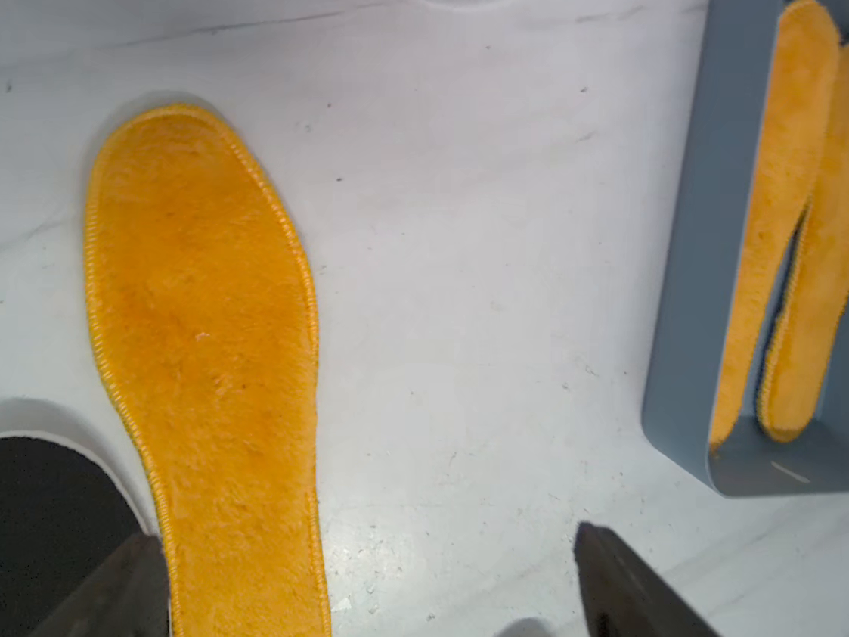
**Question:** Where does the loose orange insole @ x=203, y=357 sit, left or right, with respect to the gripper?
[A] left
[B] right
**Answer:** A

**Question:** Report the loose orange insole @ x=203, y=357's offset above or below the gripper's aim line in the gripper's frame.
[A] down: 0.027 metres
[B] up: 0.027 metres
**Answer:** A

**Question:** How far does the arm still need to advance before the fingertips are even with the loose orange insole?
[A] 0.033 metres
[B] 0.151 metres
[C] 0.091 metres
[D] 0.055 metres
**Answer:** C

